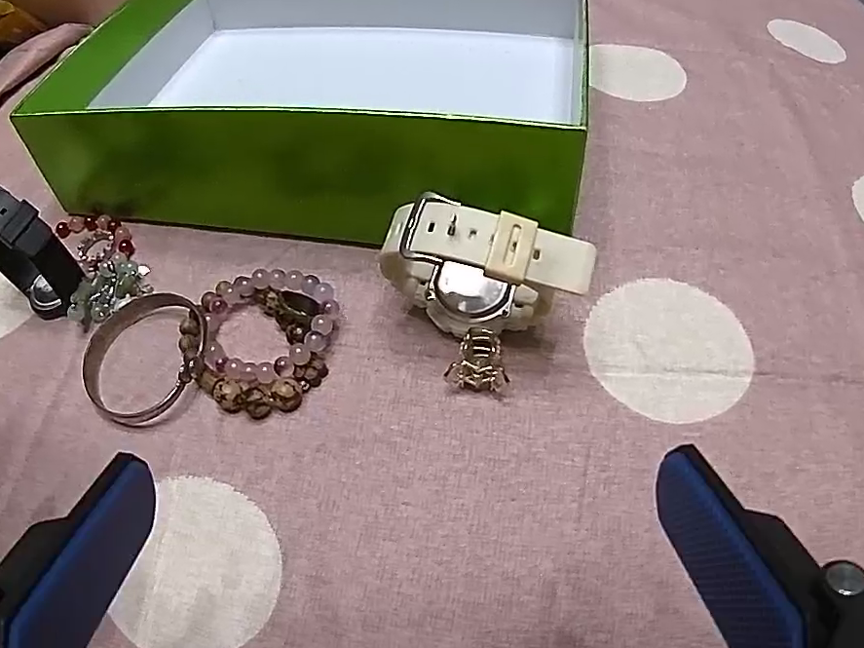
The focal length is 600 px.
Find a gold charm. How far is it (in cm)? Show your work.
Position in the image: (479, 369)
Edge pixels: (471, 390), (497, 334)
Size in pixels = √((497 − 471)² + (390 − 334)²) = 62 px
True size ≈ 2.3 cm
Depth = focal length × true size ÷ size in pixels = 600 × 2.3 ÷ 62 = 22.3 cm
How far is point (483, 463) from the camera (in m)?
0.201
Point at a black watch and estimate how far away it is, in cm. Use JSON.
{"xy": [4, 224], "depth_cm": 22.1}
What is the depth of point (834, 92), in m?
0.328
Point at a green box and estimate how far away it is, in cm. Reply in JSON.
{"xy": [280, 88], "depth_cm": 35.6}
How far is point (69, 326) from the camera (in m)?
0.255
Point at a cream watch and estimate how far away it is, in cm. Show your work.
Position in the image: (474, 294)
Edge pixels: (381, 257), (541, 320)
Size in pixels = √((541 − 381)² + (320 − 257)²) = 172 px
True size ≈ 6.4 cm
Depth = focal length × true size ÷ size in pixels = 600 × 6.4 ÷ 172 = 22.3 cm
